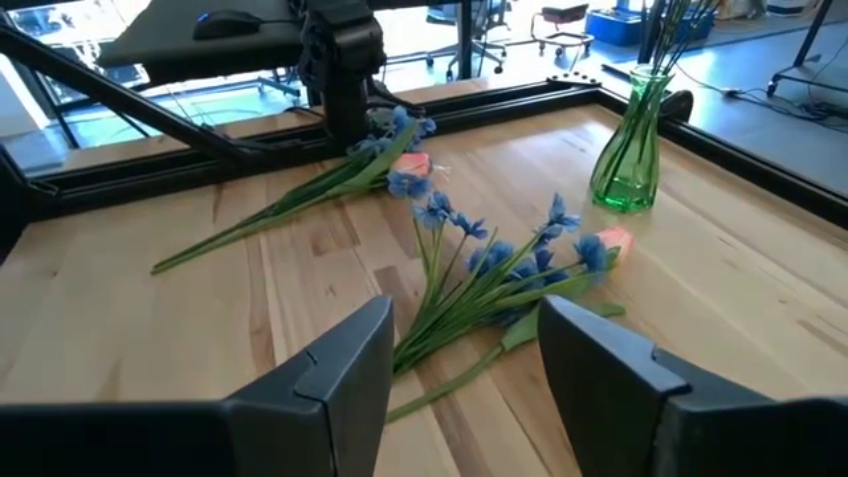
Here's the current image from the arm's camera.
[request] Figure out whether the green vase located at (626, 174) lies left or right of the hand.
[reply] right
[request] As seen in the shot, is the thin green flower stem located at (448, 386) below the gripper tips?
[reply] yes
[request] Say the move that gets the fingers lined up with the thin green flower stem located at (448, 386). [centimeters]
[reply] 0.1 to the left / 12.9 down
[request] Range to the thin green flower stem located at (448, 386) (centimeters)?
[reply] 27.6
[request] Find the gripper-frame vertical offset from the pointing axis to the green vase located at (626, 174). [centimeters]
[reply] 3.0 down
